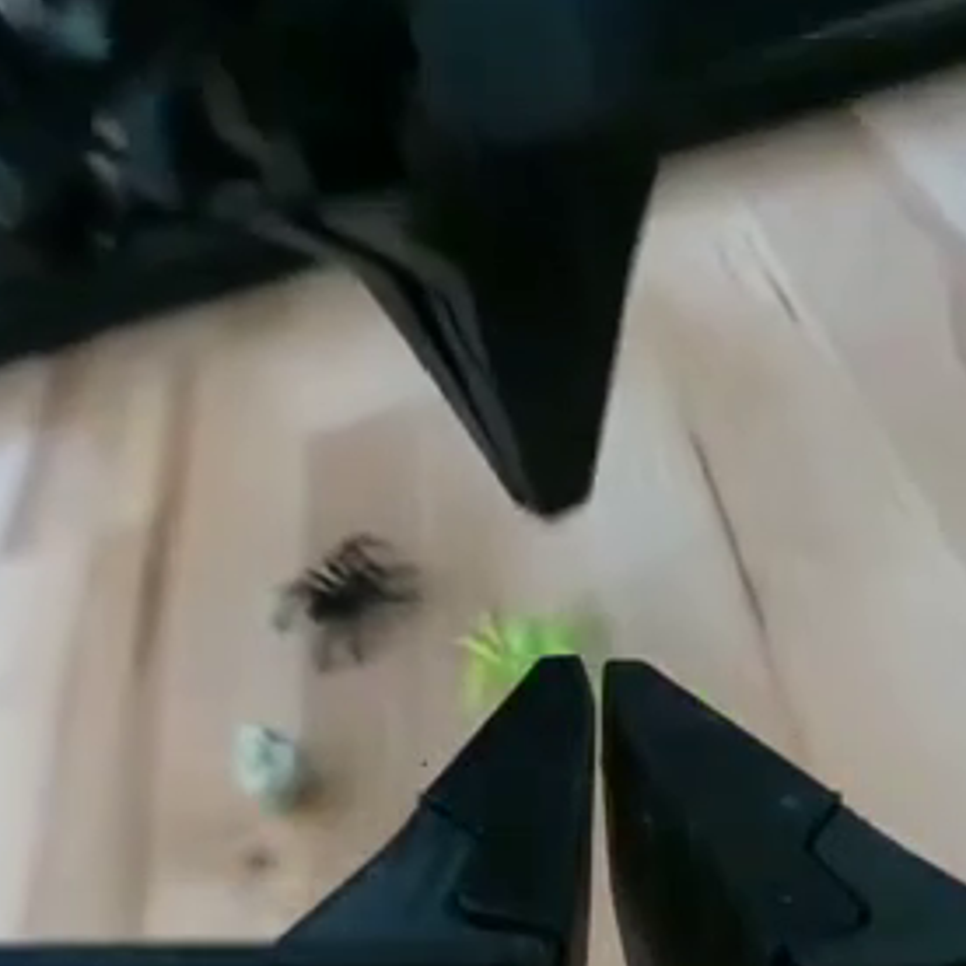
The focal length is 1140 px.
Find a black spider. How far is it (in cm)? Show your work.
Position in the image: (355, 586)
Edge pixels: (311, 636), (393, 555)
Apparent span = √((393 - 311)² + (636 - 555)²) = 115 px
Physical span ≈ 2.6 cm
Depth = focal length × physical span / apparent span = 1140 × 2.6 / 115 = 25.8 cm
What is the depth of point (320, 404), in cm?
30.8
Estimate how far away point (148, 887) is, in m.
0.213
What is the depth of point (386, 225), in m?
0.184
